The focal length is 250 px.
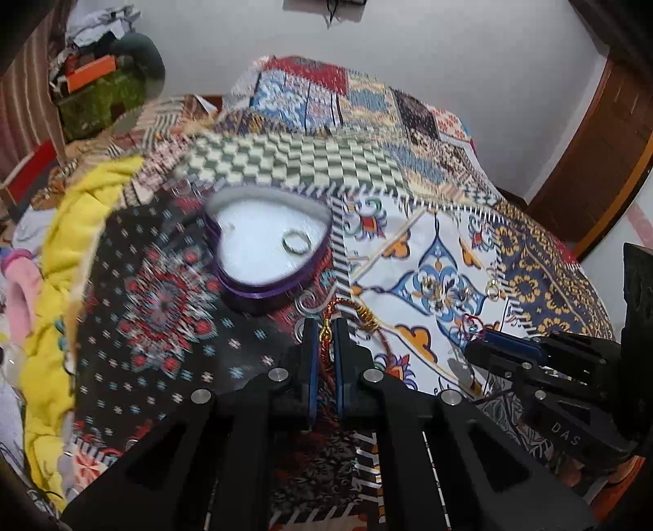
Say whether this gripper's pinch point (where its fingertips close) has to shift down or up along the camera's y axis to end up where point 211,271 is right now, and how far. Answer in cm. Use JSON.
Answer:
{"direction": "up", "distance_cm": 2.9}

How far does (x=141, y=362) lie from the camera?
0.434ft

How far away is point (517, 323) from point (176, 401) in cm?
30.6

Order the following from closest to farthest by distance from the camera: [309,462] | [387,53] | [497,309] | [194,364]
[309,462] → [194,364] → [497,309] → [387,53]

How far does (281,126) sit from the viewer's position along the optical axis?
0.434 meters

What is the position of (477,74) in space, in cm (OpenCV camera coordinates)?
(93.7, -117.4, 101.1)

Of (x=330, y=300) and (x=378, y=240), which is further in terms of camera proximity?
(x=378, y=240)

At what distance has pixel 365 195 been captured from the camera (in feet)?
0.770

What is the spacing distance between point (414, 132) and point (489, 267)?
49.5cm

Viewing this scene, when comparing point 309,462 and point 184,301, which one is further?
point 184,301

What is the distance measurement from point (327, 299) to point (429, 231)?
125mm

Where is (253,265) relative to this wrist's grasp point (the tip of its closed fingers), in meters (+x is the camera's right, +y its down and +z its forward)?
(-0.047, -0.033, 0.026)

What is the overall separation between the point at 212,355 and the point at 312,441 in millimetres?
76

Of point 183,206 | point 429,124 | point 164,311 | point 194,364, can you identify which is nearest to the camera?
point 194,364

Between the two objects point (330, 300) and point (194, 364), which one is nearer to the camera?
point (194, 364)

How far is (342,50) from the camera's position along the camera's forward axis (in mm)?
1002

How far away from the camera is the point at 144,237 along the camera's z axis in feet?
0.568

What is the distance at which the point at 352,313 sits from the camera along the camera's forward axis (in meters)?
0.174

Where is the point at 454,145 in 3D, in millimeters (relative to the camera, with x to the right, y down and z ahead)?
(383, -353, 624)

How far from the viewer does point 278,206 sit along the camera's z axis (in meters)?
0.199

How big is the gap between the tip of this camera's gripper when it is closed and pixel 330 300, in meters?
0.050

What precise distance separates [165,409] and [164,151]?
0.983 feet

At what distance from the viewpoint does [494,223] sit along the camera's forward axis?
27.2 cm

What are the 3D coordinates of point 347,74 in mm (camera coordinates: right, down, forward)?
(62, -577, 609)

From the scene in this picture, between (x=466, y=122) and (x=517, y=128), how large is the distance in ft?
1.561

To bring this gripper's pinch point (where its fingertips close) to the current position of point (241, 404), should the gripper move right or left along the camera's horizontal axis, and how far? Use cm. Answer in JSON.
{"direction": "left", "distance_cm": 2.6}

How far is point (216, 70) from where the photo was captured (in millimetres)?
1023
